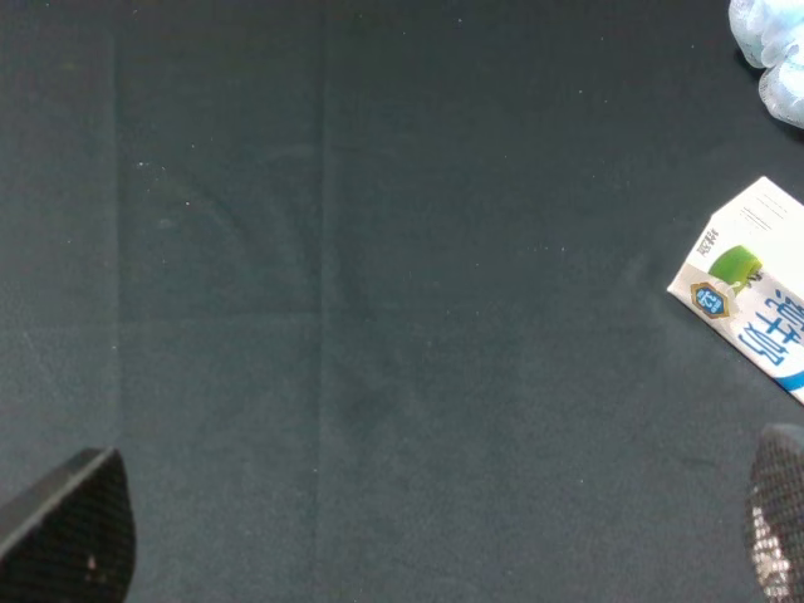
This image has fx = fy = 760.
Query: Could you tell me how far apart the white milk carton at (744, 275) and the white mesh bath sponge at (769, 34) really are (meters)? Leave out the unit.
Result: 0.175
